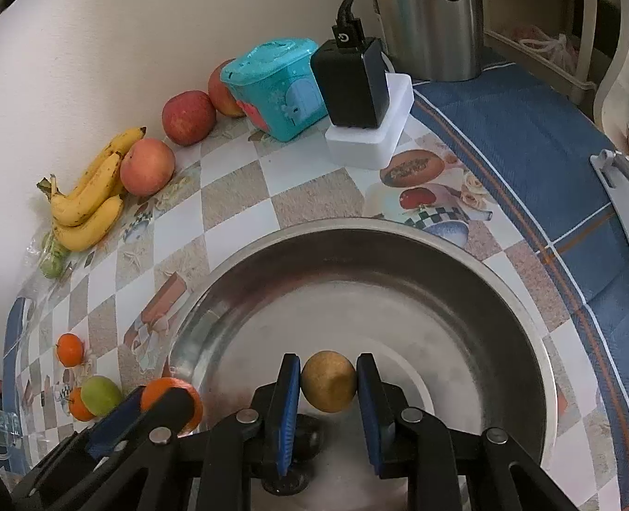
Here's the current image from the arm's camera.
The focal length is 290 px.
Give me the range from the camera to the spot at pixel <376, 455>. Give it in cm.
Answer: I'd say 6.4 centimeters.
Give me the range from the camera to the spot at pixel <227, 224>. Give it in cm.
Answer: I'd say 23.8 centimeters.
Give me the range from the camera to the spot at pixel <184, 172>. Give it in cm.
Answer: I'd say 30.7 centimeters.
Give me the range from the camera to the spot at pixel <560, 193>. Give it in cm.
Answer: I'd say 16.0 centimeters.
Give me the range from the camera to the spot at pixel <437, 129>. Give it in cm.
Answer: I'd say 22.2 centimeters.
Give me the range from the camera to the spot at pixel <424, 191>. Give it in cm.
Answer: I'd say 19.6 centimeters.
